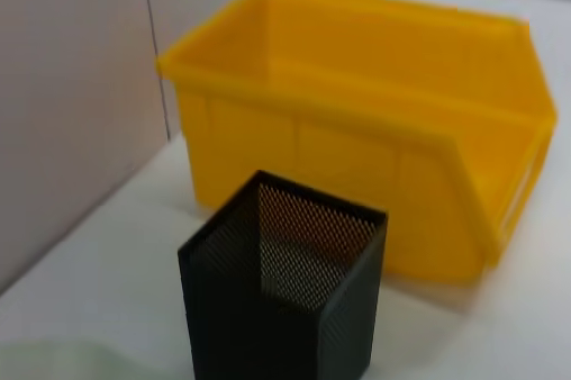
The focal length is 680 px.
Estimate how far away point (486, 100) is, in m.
0.458
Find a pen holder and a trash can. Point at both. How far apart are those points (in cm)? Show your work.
Pen holder: pixel (281, 324), depth ≈ 28.8 cm
Trash can: pixel (364, 121), depth ≈ 36.3 cm
Offset across the image ≈ 10.9 cm
Depth offset = 36.3 - 28.8 = 7.5 cm
Total distance = sqrt(offset across the image^2 + depth offset^2) = sqrt(10.9^2 + 7.5^2) = 13.2 cm
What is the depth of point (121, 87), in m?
0.492
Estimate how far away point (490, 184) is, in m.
0.464
